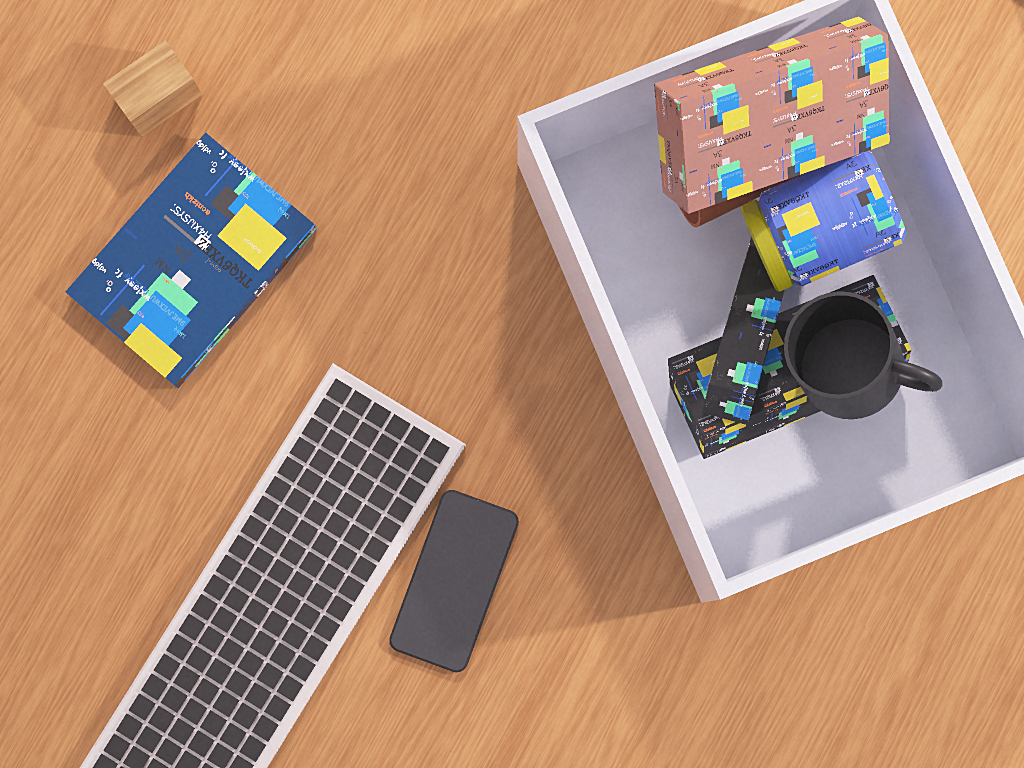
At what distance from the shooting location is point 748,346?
1698 mm

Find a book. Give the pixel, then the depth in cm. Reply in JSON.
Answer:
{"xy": [191, 260], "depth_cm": 180.0}

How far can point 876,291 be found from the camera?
5.727ft

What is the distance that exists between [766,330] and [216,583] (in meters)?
0.494

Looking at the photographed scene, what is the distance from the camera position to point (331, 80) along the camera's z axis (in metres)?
1.836

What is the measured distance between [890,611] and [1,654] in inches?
28.97

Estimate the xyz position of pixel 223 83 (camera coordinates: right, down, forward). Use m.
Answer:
(-0.246, -0.256, 1.836)

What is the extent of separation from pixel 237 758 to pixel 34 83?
596 millimetres

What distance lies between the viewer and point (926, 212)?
1768 mm

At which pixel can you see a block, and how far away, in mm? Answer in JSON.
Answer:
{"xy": [153, 88], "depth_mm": 1781}

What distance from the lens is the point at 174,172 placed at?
1.808 meters

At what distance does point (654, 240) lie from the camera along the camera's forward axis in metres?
1.816

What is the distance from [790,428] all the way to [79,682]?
62.5cm

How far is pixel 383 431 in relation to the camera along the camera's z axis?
5.865 feet

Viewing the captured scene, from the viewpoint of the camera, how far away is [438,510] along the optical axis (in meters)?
1.786

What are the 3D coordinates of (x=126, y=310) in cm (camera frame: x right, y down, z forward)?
(-32.1, -6.1, 179.5)
